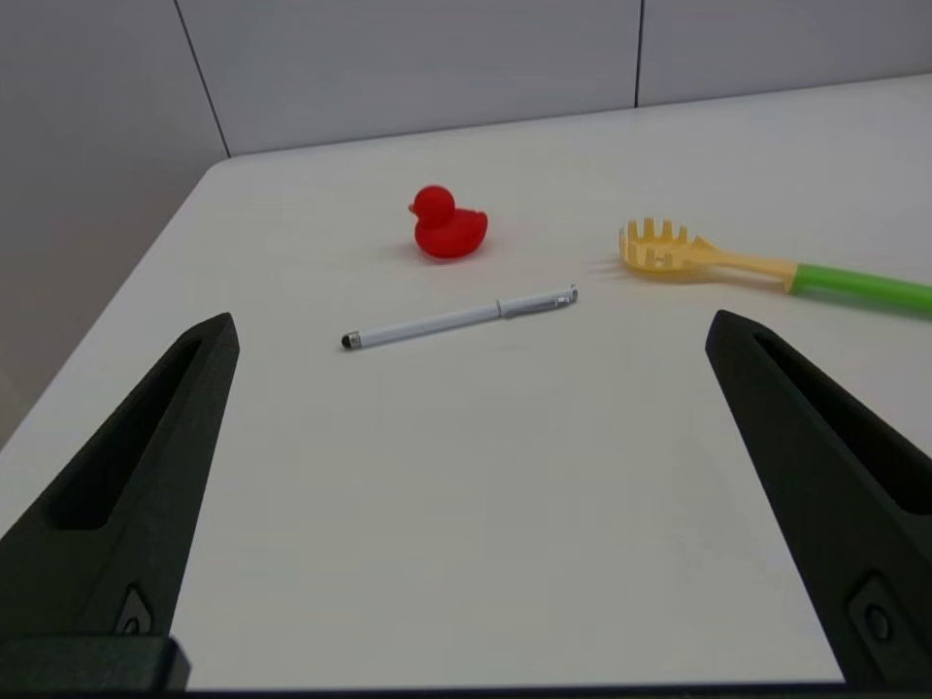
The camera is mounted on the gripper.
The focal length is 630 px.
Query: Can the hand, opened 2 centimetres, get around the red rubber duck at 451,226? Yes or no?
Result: No
